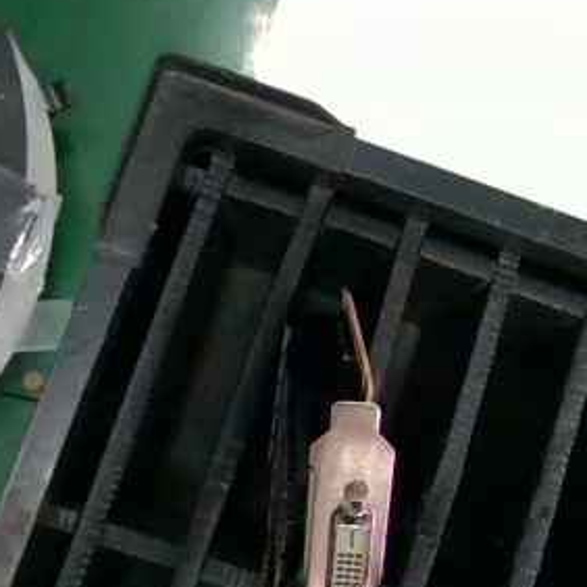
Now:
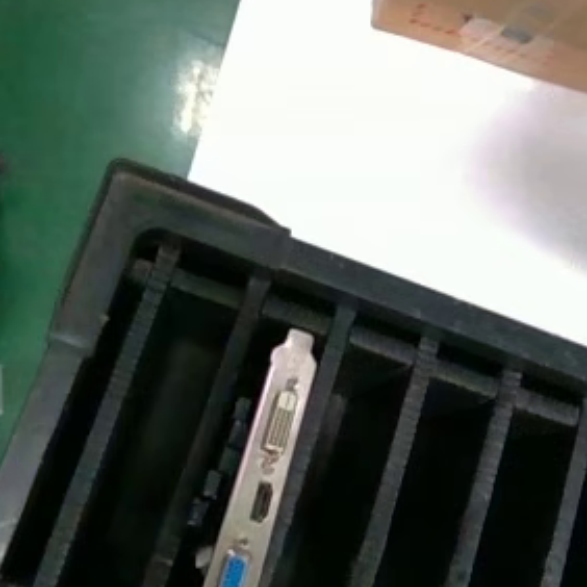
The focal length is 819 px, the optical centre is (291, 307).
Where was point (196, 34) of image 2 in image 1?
out of view
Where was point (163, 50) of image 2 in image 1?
out of view
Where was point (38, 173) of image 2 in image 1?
[107, 109]
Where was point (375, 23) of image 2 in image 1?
out of view
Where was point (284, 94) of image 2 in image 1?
out of view
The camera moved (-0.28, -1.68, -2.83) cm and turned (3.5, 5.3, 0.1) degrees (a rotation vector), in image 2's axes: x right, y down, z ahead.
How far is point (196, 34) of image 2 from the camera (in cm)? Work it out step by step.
Same point in image 1: out of view, so can't triangulate
Depth by eye ~ 120.2 cm
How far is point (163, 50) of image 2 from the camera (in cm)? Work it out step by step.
Same point in image 1: out of view, so can't triangulate
Depth by eye ~ 118.8 cm
